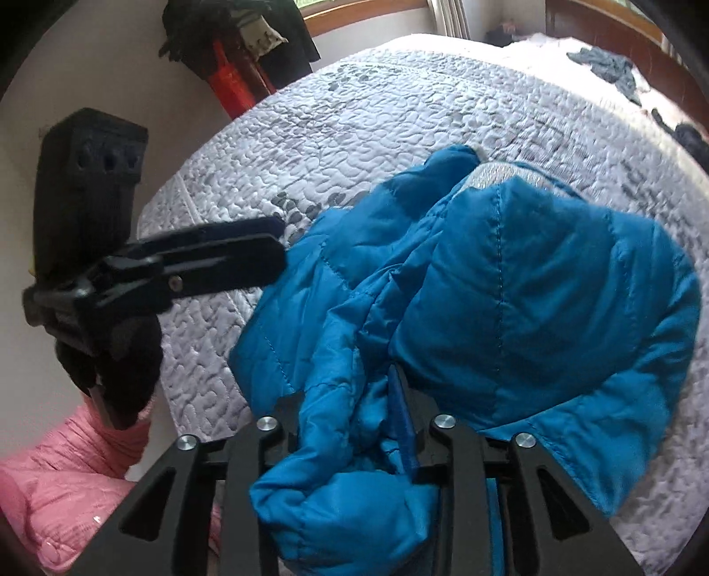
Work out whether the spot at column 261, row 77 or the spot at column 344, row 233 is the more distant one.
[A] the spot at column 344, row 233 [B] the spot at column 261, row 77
B
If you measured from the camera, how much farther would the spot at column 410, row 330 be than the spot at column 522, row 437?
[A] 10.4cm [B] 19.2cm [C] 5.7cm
C
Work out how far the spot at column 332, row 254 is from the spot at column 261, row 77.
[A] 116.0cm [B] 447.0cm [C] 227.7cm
A
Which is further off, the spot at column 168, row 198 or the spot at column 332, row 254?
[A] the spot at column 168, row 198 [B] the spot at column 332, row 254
A
